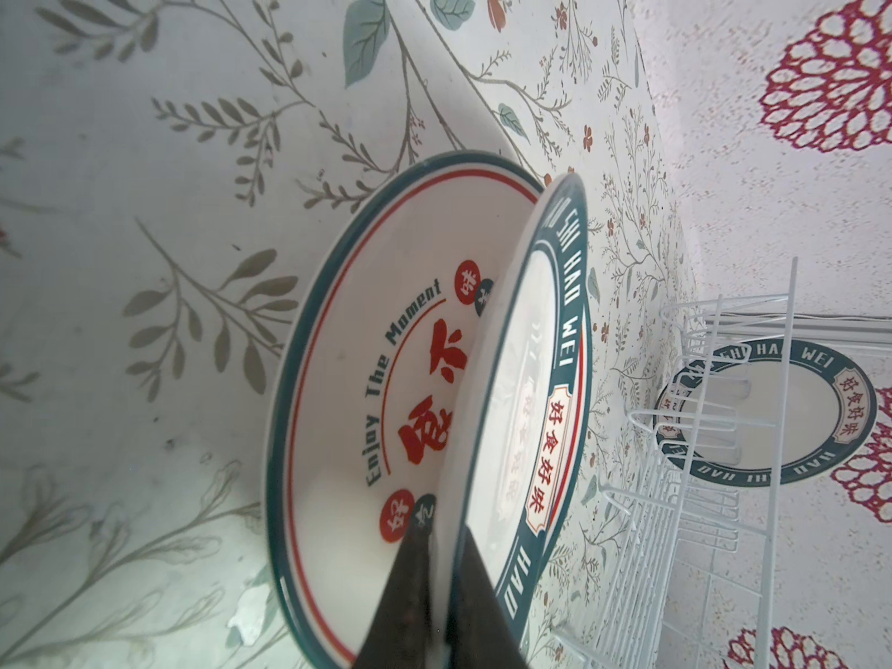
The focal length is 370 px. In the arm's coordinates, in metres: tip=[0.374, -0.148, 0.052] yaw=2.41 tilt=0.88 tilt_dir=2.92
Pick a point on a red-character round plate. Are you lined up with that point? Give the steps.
Red-character round plate: pixel (362, 370)
Going straight down, the gripper lands at: (348, 495)
Gap right in the picture ≈ 0.006 m
Gap up in the picture ≈ 0.038 m
Picture right, in the arm's axes = (cos(yaw), sin(yaw)) = (cos(2.41), sin(2.41)) = (-0.744, 0.668)
Picture up, in the arm's axes = (-sin(yaw), cos(yaw)) = (-0.668, -0.744)
Move = gap right * picture right + gap up * picture up = 0.006 * (-0.744, 0.668) + 0.038 * (-0.668, -0.744) = (-0.030, -0.024) m
New position = tip + move = (0.374, -0.148) + (-0.030, -0.024) = (0.344, -0.172) m
Length of the move = sqrt((-0.030)^2 + (-0.024)^2) = 0.038 m
Lined up (within 0.02 m)? 0.038 >= 0.02, so no
